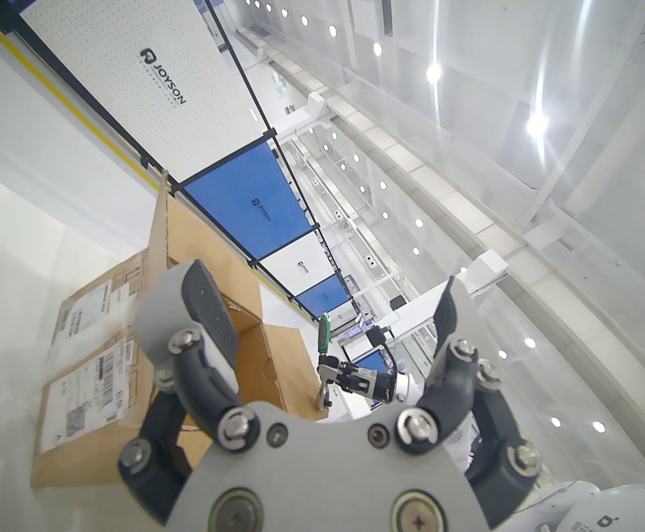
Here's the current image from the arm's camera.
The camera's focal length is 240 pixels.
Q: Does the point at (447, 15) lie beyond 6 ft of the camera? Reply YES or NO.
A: YES.
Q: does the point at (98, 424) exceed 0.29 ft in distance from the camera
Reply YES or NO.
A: YES.
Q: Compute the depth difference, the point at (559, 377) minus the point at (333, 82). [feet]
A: -8.6 ft.
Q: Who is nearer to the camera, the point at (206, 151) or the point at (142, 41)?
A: The point at (142, 41).
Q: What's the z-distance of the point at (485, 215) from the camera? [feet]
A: 16.7 ft.
